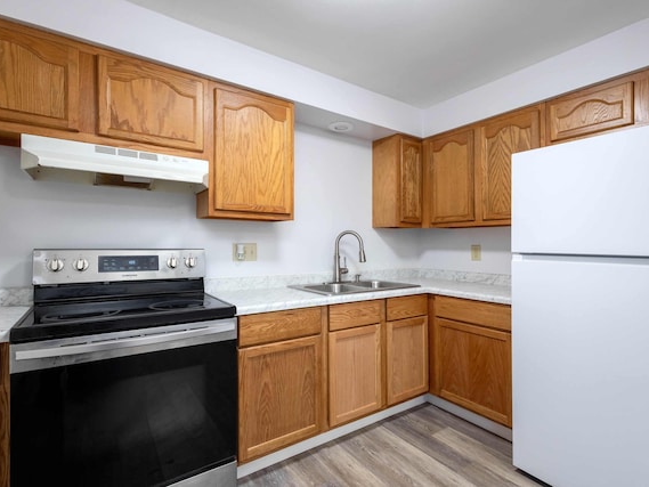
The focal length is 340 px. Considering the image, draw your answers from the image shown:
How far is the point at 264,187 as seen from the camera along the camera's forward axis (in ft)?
6.58

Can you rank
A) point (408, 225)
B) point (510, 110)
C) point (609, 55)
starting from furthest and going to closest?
point (408, 225)
point (510, 110)
point (609, 55)

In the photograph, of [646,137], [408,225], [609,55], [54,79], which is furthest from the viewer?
[408,225]

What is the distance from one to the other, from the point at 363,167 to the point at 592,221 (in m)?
1.77

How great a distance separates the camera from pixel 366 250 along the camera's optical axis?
9.38ft

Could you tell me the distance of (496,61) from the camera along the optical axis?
209cm

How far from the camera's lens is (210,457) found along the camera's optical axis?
1.54 metres

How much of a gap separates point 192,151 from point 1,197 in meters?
0.86

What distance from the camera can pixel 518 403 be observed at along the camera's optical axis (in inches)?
64.3

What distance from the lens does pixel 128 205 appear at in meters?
1.90

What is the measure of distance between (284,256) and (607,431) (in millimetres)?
1911

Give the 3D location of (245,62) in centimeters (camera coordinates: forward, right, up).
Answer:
(196, -44, 103)

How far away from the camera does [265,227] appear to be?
92.5 inches

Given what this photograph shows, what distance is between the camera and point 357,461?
71.3 inches

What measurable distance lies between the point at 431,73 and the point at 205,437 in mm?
2462

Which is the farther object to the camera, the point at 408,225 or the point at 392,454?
the point at 408,225

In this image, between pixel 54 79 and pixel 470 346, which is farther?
pixel 470 346

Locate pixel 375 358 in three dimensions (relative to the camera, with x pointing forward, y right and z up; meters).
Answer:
(2.15, 0.33, -0.73)

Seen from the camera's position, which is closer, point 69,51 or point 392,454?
point 69,51

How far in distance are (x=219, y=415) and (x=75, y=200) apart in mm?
1282

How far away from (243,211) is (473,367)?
5.57 ft

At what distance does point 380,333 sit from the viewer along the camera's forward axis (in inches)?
85.0

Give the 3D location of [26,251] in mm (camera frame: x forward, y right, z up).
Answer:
(1674, -1401, -38)
